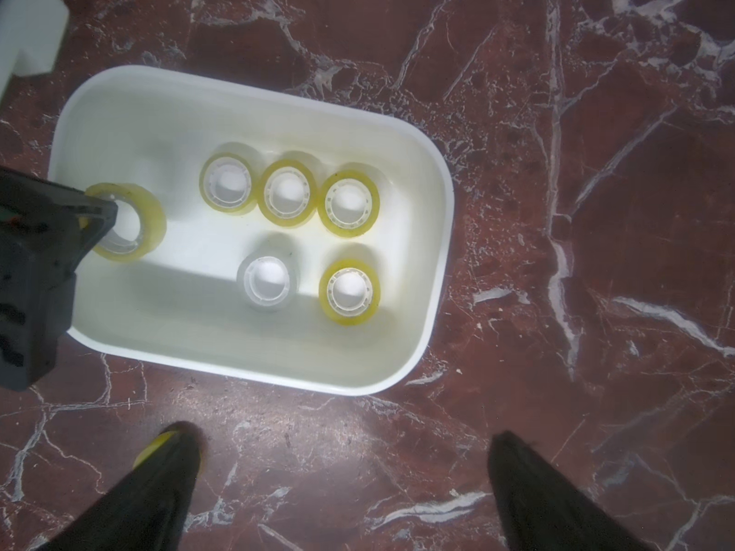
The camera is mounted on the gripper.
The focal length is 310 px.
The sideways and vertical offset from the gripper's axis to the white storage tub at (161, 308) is 14 centimeters to the left and 5 centimeters down.
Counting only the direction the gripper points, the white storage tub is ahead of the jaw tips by 14 centimeters.
